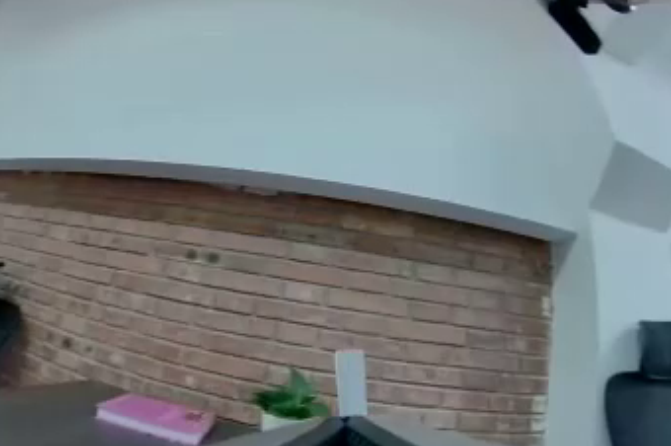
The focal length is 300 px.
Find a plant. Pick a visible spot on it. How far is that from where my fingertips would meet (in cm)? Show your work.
Where the fingertips would meet: at (357, 402), depth ≈ 11.0 cm
Plant: at (295, 401), depth ≈ 57.8 cm
Ahead = object depth - fingertip depth = 57.8 - 11.0 = 46.8 cm
Right of the fingertips ≈ -9.5 cm
Down from the fingertips ≈ 22.7 cm
Distance = √(ahead² + right² + down²) = √(46.8² + (-9.5)² + 22.7²) = 52.9 cm
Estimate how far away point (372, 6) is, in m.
0.98
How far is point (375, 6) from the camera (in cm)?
98.3
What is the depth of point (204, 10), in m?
0.96
